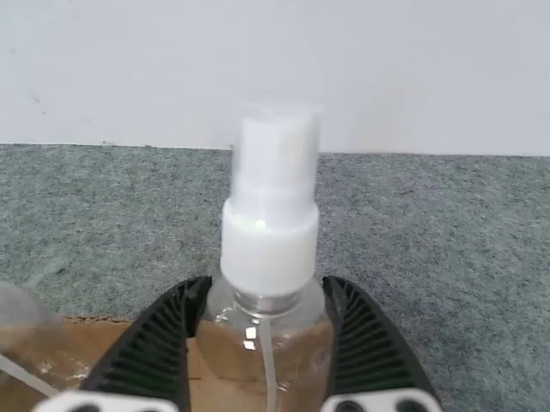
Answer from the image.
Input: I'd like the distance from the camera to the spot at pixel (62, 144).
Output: About 0.370 meters
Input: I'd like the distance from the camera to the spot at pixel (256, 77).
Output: About 0.316 meters
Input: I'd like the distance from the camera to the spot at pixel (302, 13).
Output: About 0.277 meters
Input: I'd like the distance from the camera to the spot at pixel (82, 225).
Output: About 0.310 meters
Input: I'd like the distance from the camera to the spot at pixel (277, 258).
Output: About 0.102 meters
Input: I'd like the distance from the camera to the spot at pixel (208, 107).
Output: About 0.338 meters
